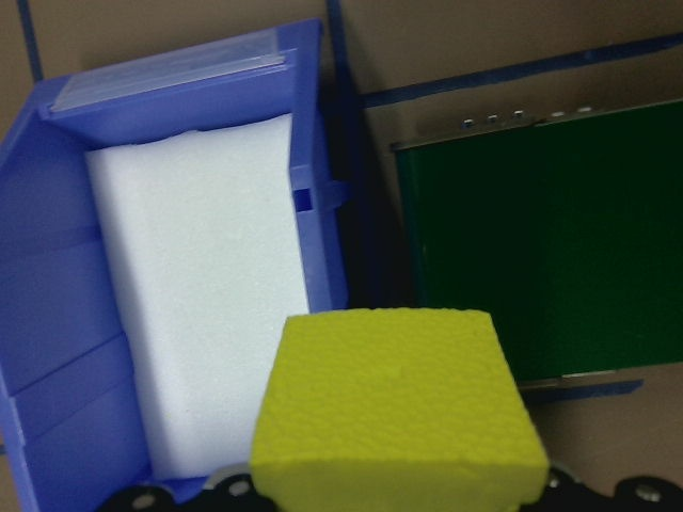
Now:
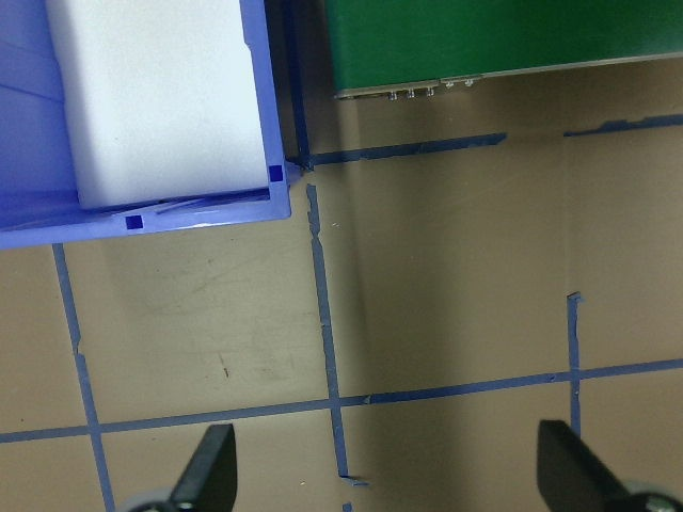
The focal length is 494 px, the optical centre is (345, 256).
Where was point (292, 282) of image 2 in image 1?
out of view
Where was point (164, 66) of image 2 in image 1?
[234, 336]
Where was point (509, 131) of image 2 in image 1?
[646, 378]
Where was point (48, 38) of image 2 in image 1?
[115, 315]
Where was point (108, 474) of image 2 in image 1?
out of view
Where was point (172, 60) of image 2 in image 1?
[242, 329]
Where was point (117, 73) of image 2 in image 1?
[186, 343]
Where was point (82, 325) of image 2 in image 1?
out of view
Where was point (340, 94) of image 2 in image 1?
hidden
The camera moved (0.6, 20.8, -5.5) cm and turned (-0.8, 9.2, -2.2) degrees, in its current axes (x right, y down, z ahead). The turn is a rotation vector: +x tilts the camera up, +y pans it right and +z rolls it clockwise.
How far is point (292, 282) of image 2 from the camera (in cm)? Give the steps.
Match in image 1: out of view, so can't triangulate
Estimated depth ~ 47.0 cm
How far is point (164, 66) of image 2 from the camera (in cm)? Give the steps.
Match in image 1: (234, 336)
Lens distortion: small
Corrected for the turn = (234, 336) rotated by (0.8, -9.2, 2.2) degrees = (144, 327)
Shift in y = 327 - 66 = 261 px
Pixels from centre = 327 - 256 = 71 px
Depth = (focal length * move down - pixels from centre * move ahead) / shift = (494 * 20.8 - 71 * (-5.5)) / 261 = (10275.2 - (-390.5)) / 261 = 10665.7 / 261 = 40.9 cm
